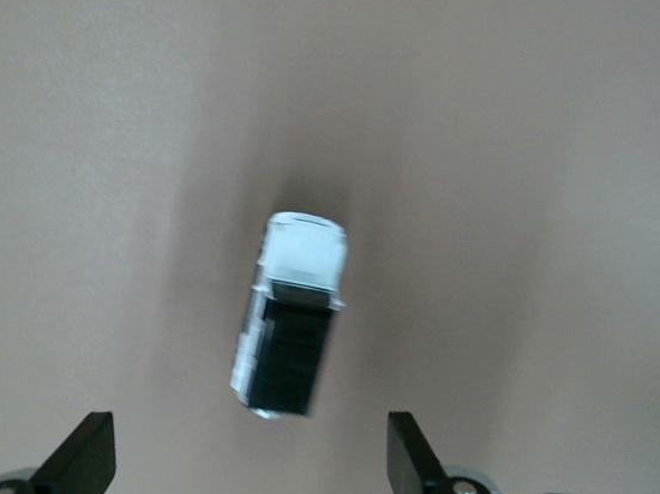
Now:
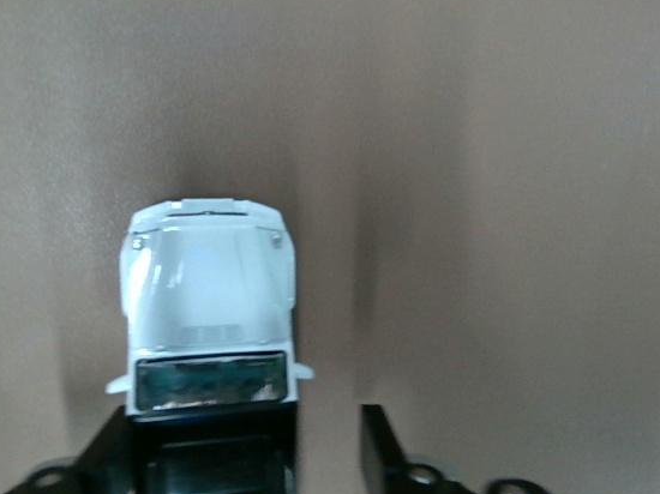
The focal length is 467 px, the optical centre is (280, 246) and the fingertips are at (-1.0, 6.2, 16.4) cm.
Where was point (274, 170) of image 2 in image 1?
[338, 206]
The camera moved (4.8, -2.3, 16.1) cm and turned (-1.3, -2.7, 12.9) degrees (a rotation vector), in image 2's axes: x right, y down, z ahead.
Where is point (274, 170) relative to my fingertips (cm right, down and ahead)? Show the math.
Same point in image 1: (338, 206)
Lens distortion: small
Corrected for the turn = (338, 206) rotated by (1.3, 2.7, -12.9) degrees = (349, 181)
Shift in x = 349 - 274 = 75 px
Pixels from centre = 349 - 280 = 69 px
Depth = (focal length · move right - pixels from centre · move ahead) / shift = (467 · 4.8 - 69 · 16.1) / 75 = (2241.6 - 1110.9) / 75 = 1130.7 / 75 = 15.1 cm
Right of the camera = (x - centre x) · depth / focal length = (274 - 280) · 15.1 / 467 = -0.2 cm
Down from the camera = (y - centre y) · depth / focal length = (170 - 246) · 15.1 / 467 = -2.5 cm
Offset = (right, down, depth) - fingertips = (-0.2, -2.5, 15.1) - (-1.0, 6.2, 16.4) = (0.8, -8.7, -1.3) cm
Is that point where the fingertips would close? no
